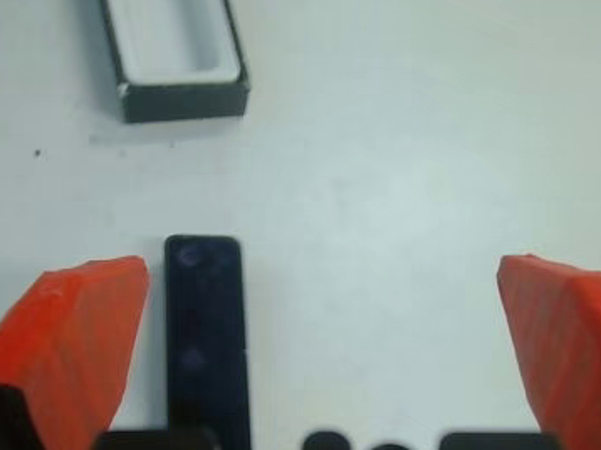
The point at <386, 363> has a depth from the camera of 7.5 inches.
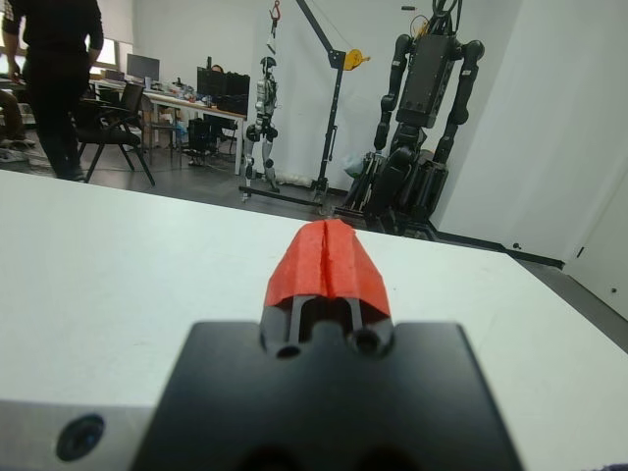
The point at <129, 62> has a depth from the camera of 129.9 inches.
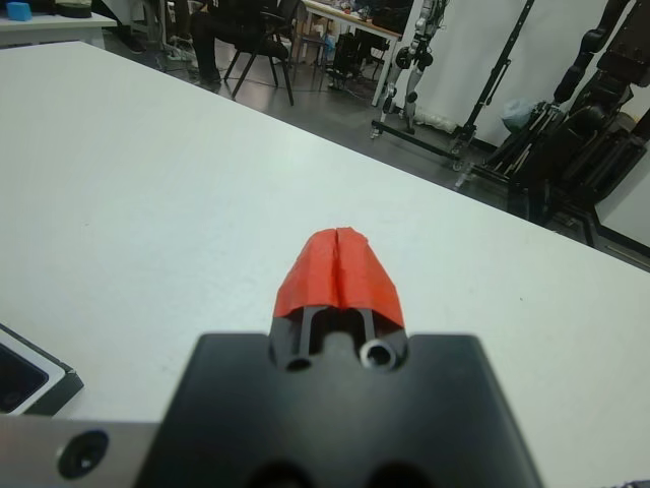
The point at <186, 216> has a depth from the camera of 12.9 inches.
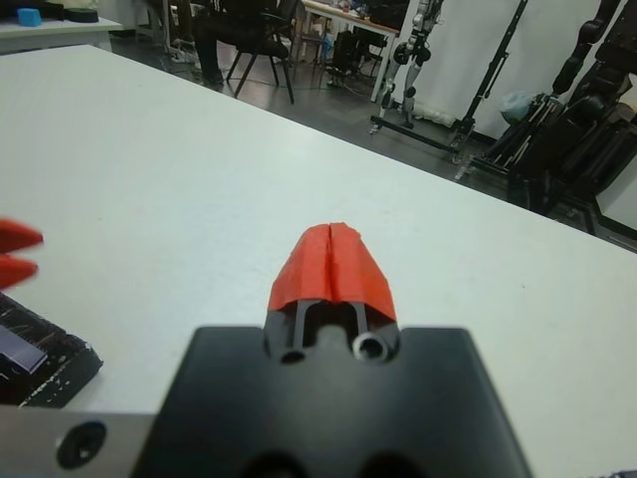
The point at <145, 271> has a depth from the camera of 10.3 inches.
